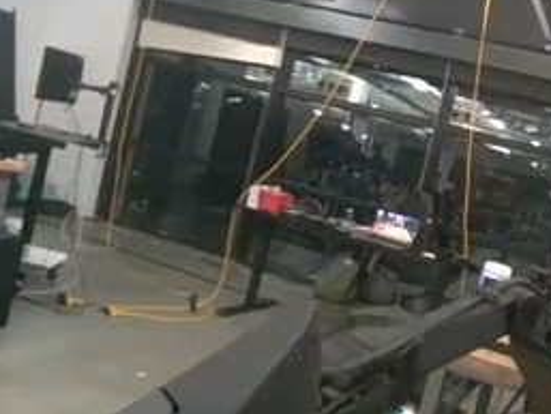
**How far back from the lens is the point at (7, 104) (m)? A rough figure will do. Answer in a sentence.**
Measured from the camera, the point at (7, 104) is 4.2 metres away.

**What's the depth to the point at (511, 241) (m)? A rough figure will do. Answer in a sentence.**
The depth of the point at (511, 241) is 4.5 metres.

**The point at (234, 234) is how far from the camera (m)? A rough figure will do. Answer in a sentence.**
The image puts the point at (234, 234) at a depth of 5.3 metres.

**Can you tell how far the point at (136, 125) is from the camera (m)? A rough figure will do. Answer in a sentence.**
In camera coordinates, the point at (136, 125) has a depth of 5.7 metres.

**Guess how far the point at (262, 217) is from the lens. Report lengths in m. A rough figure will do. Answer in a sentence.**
The image puts the point at (262, 217) at a depth of 4.5 metres.

